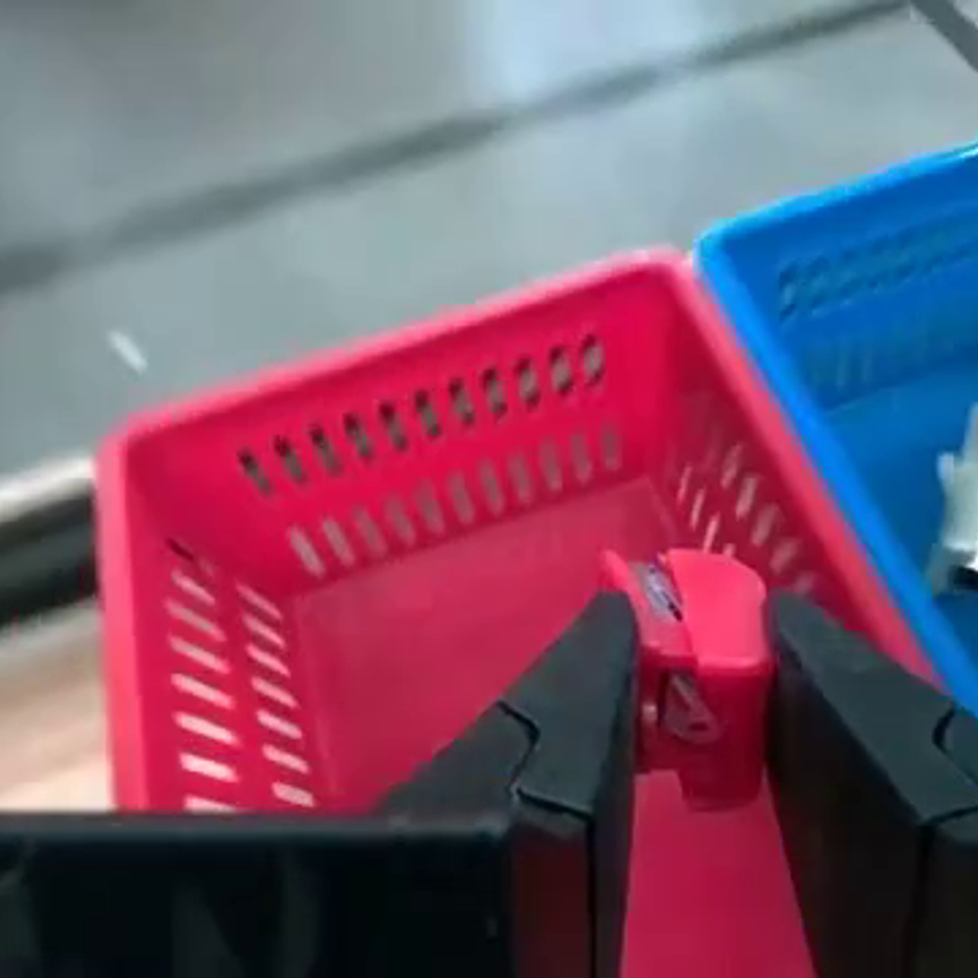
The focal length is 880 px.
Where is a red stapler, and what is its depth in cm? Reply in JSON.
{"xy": [694, 675], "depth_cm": 9.2}
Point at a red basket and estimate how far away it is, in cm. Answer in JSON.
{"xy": [281, 517], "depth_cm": 18.0}
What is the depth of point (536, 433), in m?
0.188
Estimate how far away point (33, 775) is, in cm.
18.4
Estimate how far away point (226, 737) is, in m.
0.153
